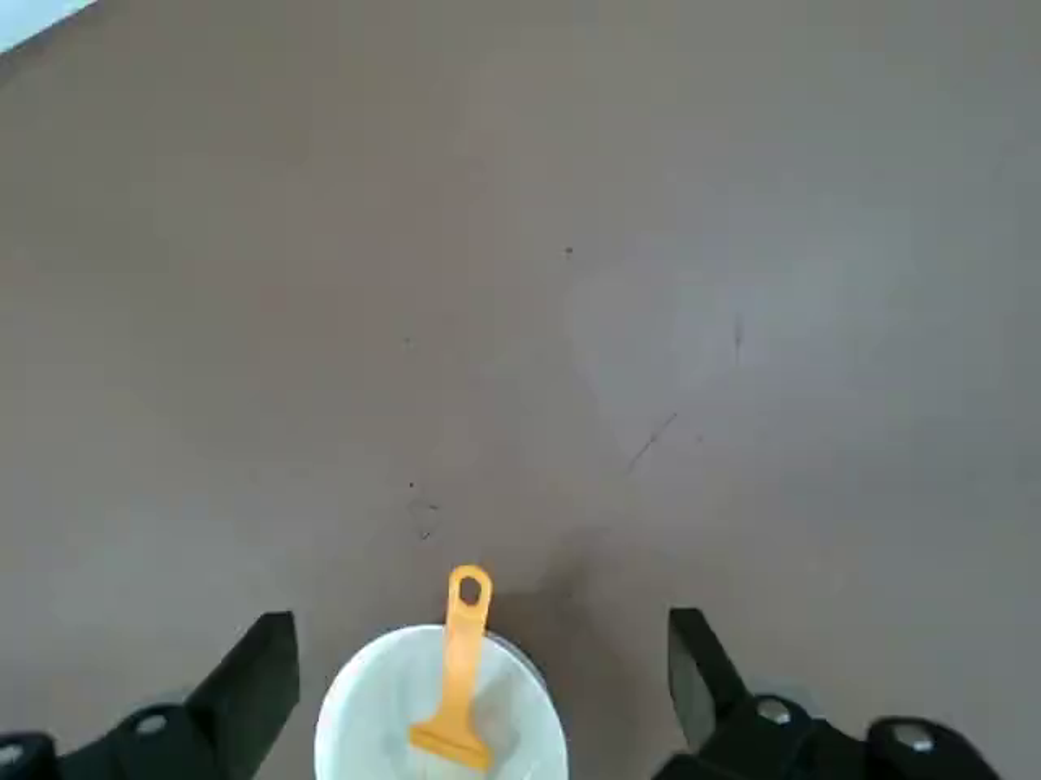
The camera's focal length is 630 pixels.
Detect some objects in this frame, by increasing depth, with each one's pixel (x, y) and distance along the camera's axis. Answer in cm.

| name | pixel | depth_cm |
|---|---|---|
| white bowl | [392, 683] | 31.0 |
| orange brush | [449, 735] | 31.1 |

